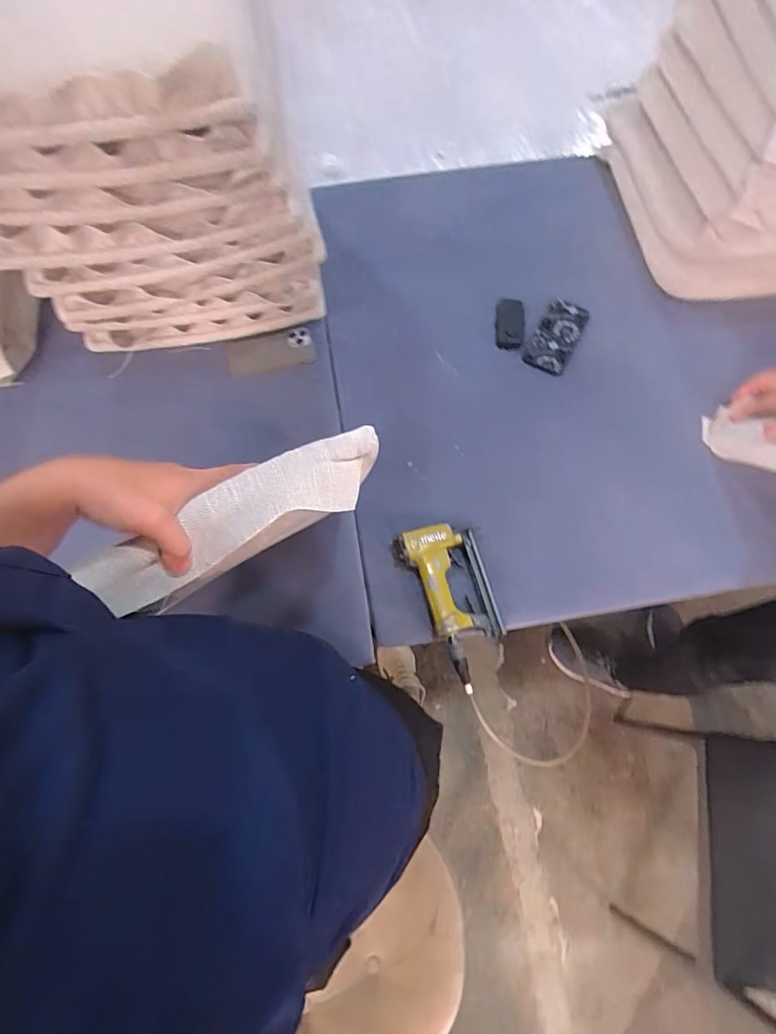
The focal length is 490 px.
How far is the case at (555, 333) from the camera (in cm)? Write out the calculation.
Edge pixels: (572, 302), (537, 370)
Physical size across the view ≈ 14.7 cm
Size in pixels = √((572 − 537)² + (370 − 302)²) = 76 px
Distance from the camera = focal length × physical size / size in pixels = 490 × 14.7 / 76 = 94.8 cm
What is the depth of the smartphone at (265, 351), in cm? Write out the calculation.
Edge pixels: (228, 362), (314, 344)
Physical size across the view ≈ 16.7 cm
Size in pixels = √((314 − 228)² + (362 − 344)²) = 88 px
Distance from the camera = focal length × physical size / size in pixels = 490 × 16.7 / 88 = 93.0 cm
